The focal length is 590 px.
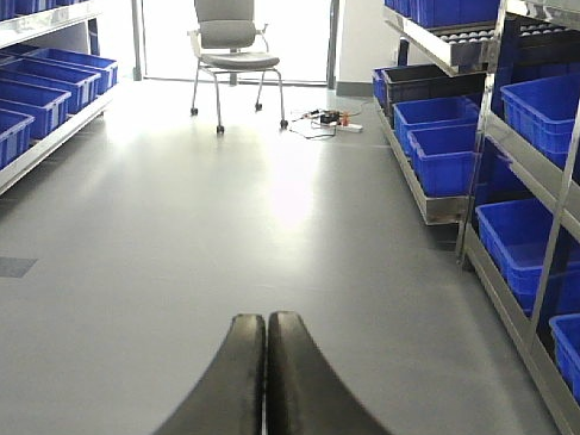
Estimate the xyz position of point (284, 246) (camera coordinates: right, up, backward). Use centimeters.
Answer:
(-2.7, -11.4, -233.8)

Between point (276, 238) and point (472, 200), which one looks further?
point (276, 238)

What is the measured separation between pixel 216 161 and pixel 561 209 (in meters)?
2.178

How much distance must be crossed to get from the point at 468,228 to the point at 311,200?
86.9cm

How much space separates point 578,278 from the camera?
4.875 ft

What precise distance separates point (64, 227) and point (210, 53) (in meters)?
2.046

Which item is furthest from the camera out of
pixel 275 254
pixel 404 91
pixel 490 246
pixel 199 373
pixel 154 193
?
pixel 404 91

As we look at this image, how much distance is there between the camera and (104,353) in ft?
5.481

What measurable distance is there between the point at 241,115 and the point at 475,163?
239.4 cm

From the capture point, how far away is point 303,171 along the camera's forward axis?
10.390 ft

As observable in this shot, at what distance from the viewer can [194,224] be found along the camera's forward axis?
2.498 metres

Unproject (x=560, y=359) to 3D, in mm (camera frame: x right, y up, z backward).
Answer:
(594, -313, -1343)

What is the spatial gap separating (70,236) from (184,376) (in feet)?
3.328

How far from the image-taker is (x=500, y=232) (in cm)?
198.6

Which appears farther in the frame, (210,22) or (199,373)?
(210,22)

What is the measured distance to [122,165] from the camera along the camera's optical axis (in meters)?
3.146

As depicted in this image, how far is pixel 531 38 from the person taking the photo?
1933mm

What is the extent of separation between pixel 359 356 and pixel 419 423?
0.938ft

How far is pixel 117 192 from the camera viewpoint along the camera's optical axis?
279.3cm

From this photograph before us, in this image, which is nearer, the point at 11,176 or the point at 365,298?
the point at 365,298

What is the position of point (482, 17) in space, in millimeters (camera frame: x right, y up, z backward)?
(774, 808, -2417)

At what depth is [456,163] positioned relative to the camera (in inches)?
85.53

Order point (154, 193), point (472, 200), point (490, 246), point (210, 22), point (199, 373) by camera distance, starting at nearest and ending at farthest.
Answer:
1. point (199, 373)
2. point (490, 246)
3. point (472, 200)
4. point (154, 193)
5. point (210, 22)
